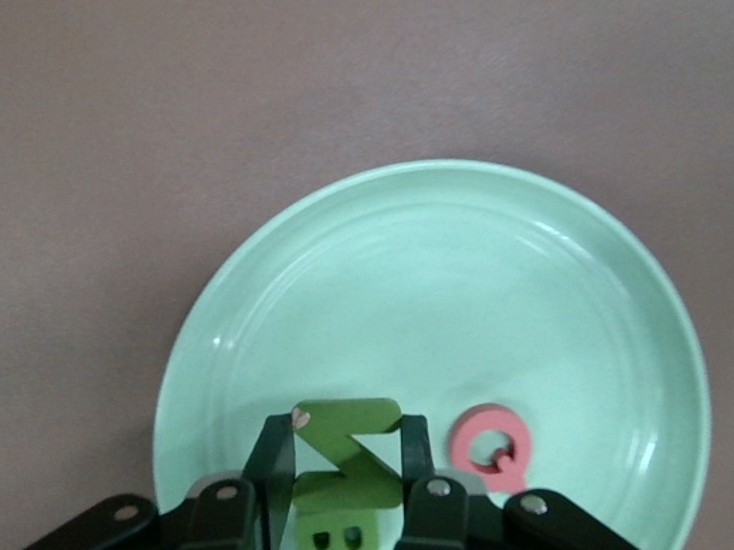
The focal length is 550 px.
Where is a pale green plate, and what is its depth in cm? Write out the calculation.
Pixel: (439, 285)
Edge pixels: (187, 321), (705, 378)
Size in the image = sqrt((705 - 187)^2 + (378 - 321)^2) = 521 px
Physical size: about 18.6 cm
Distance from the camera = focal length * physical size / size in the image = 550 * 18.6 / 521 = 19.6 cm
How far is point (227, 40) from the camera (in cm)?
20.2
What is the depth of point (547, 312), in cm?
21.7
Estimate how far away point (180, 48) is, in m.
0.201
